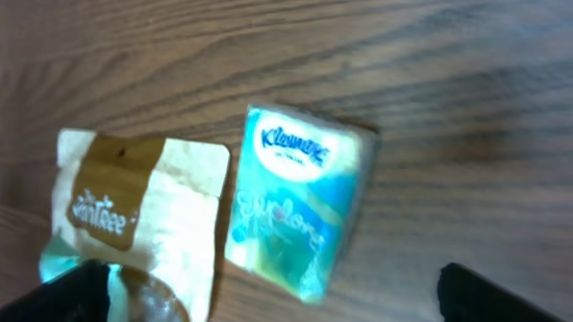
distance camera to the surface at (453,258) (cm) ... 13.9
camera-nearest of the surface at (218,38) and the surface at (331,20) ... surface at (331,20)
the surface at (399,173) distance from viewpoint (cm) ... 14.3
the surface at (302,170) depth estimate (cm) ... 13.3
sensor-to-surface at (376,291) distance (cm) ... 15.7
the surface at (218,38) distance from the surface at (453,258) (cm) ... 15.1
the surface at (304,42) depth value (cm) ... 15.2
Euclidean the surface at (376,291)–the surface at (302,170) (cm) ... 7.1
